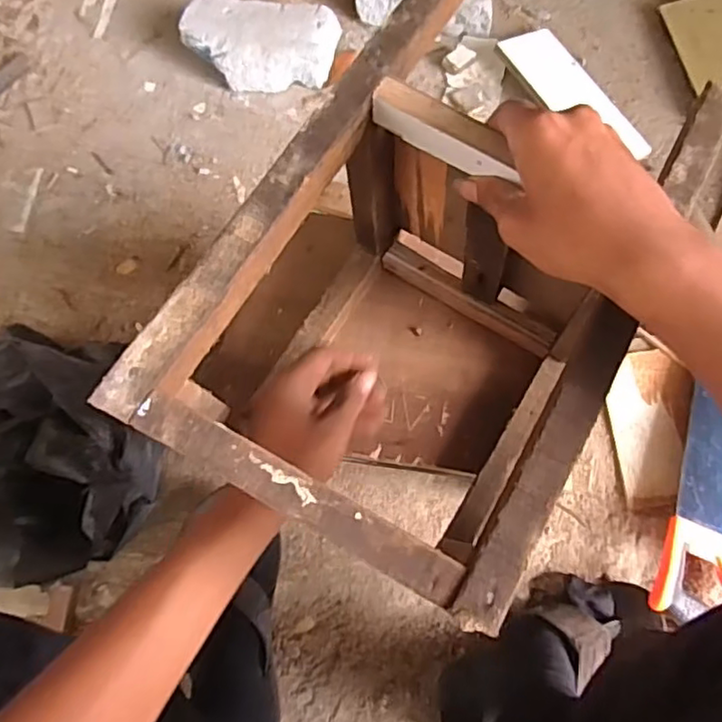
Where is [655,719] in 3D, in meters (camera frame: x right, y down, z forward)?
(0.203, 0.243, 0.432)

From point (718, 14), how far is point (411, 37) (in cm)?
81.9

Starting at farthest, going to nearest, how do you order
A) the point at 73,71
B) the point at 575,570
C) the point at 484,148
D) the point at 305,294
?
the point at 73,71 → the point at 575,570 → the point at 305,294 → the point at 484,148

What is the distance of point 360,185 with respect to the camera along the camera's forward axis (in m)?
0.457

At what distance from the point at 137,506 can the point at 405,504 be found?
28.8 centimetres

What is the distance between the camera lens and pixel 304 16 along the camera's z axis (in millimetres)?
890

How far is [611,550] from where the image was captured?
2.363 feet

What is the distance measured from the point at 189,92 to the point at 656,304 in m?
0.848

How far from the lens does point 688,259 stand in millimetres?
263

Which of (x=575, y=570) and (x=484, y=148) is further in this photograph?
(x=575, y=570)

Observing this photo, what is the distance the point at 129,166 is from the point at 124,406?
68.6cm

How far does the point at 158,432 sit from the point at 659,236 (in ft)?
0.802

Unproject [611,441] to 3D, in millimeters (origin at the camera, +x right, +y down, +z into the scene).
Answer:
(307, 96, 745)

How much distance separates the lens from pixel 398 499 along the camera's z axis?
29.56 inches

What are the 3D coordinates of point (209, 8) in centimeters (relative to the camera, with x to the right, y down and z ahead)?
(-20.9, -49.9, 88.4)

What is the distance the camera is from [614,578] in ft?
2.343

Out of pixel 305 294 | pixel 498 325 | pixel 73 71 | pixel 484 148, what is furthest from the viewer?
pixel 73 71

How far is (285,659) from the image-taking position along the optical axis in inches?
29.37

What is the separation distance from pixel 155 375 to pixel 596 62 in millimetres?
878

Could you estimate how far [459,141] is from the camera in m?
0.342

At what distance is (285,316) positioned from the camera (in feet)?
1.993

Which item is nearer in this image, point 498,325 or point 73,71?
point 498,325
